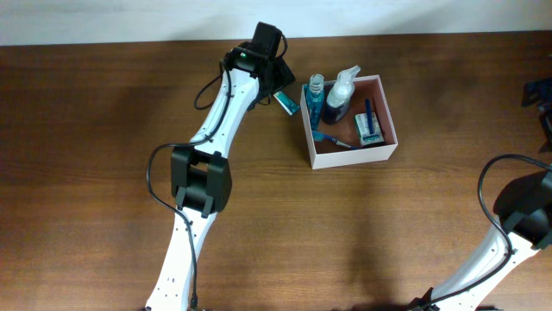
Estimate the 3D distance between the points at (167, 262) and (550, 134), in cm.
71.2
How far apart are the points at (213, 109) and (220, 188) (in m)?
0.138
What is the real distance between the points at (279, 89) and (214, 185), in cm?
35.1
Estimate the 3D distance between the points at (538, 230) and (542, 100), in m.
0.271
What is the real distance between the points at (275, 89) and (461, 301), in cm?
55.8
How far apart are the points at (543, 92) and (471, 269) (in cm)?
35.3
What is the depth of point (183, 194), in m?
0.671
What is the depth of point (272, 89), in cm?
90.3
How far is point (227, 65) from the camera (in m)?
0.718
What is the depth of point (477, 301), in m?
0.642
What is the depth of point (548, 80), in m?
0.742
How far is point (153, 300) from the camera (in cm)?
67.7
